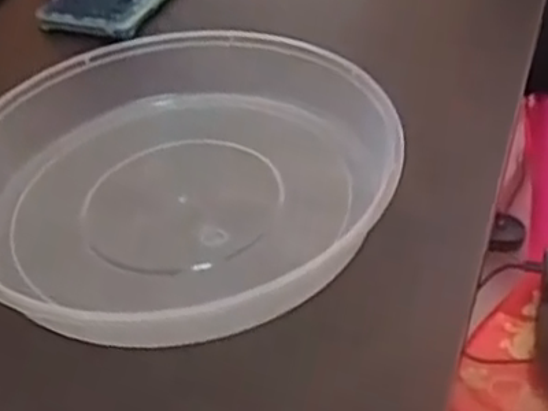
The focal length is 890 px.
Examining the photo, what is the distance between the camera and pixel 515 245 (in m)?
1.499

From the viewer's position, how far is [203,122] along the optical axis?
1.786 feet

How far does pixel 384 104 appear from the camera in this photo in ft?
1.608

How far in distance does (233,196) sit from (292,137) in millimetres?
63

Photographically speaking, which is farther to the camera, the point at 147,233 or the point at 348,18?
the point at 348,18

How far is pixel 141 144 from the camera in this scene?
52.9cm

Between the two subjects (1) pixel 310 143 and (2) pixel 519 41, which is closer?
(1) pixel 310 143

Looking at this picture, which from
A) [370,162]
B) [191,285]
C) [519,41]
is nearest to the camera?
[191,285]

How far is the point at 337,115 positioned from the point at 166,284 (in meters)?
0.150

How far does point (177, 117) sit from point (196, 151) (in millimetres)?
37

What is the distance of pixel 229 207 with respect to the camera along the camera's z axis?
1.590 ft

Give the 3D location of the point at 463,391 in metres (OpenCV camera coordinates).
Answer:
(0.163, 0.160, 0.760)

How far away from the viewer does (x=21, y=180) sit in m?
0.483

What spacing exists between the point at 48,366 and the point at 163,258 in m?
0.085

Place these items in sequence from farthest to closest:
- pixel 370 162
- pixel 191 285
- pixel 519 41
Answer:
pixel 519 41 → pixel 370 162 → pixel 191 285

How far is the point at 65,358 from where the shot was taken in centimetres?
41.1

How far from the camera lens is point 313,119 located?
0.538 metres

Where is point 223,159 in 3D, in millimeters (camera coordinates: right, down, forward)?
(-29, -26, 518)

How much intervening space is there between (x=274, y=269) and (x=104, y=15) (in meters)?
0.295

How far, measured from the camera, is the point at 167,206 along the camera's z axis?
1.606 feet

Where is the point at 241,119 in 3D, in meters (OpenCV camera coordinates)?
(-0.020, -0.052, 0.547)

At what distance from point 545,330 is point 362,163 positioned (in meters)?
0.327

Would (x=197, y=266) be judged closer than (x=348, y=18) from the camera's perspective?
Yes
